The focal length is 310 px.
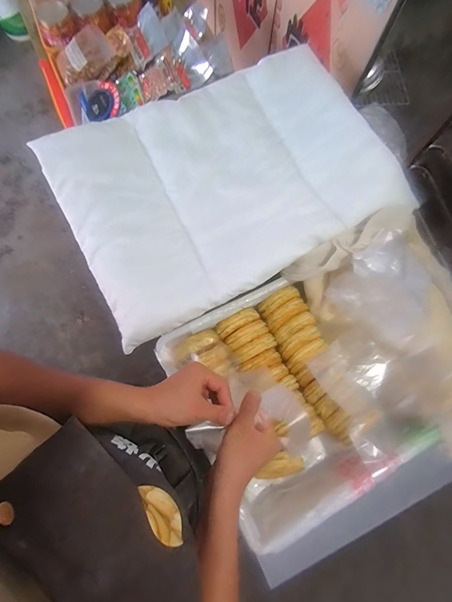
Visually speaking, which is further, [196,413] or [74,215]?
[74,215]

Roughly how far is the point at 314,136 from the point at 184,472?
72.4 centimetres

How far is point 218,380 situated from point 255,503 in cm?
35.2

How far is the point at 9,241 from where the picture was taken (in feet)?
5.52

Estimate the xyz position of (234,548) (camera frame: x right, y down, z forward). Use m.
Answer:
(0.011, 0.296, 0.376)

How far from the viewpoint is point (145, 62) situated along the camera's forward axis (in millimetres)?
1016

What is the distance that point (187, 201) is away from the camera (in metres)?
0.67

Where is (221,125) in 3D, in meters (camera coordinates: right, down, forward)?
(-0.010, -0.393, 0.701)

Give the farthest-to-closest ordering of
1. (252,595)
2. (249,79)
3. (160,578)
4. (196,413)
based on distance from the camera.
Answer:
(252,595)
(249,79)
(196,413)
(160,578)

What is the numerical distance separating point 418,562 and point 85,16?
8.248ft

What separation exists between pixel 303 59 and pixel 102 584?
100.5 centimetres

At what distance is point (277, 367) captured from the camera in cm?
64.6

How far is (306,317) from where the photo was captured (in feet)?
2.17

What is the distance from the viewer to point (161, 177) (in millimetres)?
676

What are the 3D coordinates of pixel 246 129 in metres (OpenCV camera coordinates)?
(0.046, -0.391, 0.713)

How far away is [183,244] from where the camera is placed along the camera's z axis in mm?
644

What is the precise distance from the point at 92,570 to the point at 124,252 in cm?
51.8

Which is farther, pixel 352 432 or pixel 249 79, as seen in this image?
pixel 249 79

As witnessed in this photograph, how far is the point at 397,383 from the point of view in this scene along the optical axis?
641 mm

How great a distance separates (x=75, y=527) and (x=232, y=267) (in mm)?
467

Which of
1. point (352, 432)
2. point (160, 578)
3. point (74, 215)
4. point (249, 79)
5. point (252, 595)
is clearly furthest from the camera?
point (252, 595)

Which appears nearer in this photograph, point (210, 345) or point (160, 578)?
point (160, 578)

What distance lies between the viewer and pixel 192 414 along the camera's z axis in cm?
42.3
